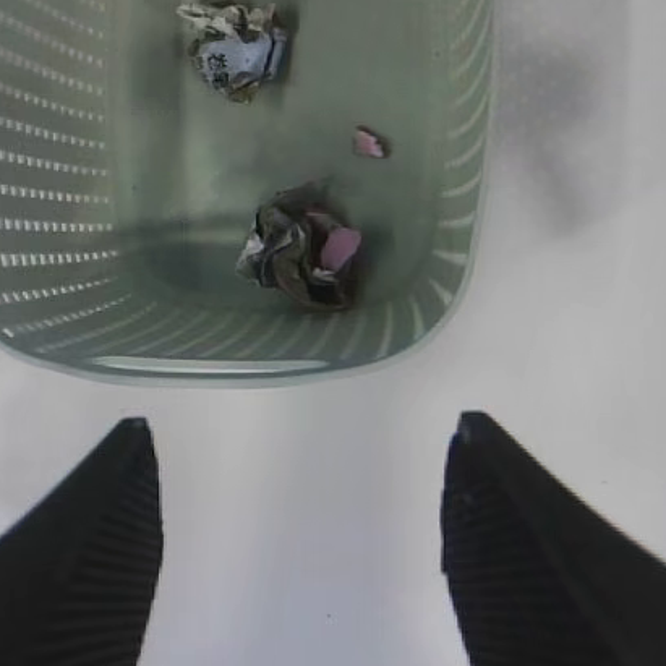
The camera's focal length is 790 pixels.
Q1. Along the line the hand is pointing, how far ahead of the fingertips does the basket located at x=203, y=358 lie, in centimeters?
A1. 9.9

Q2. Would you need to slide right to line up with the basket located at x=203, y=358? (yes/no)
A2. no

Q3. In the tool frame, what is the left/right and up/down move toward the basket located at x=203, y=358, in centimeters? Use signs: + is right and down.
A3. [-2.5, 4.4]

